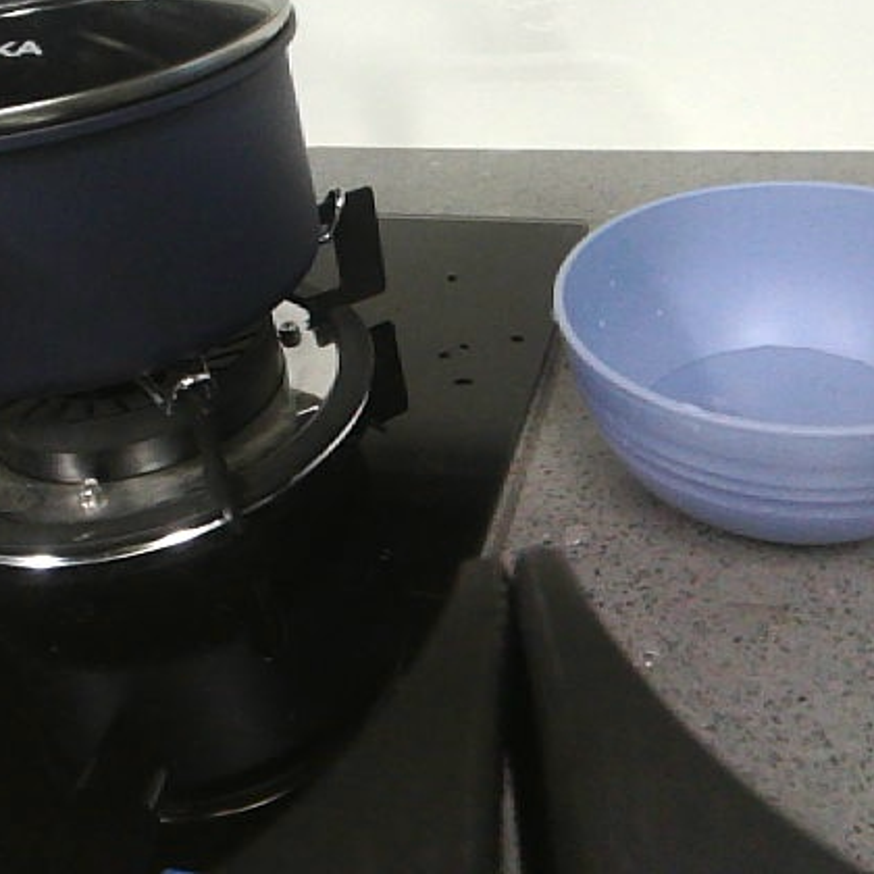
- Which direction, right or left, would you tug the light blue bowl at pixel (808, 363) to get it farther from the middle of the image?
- right
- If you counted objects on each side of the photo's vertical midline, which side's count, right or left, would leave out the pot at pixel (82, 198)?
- right
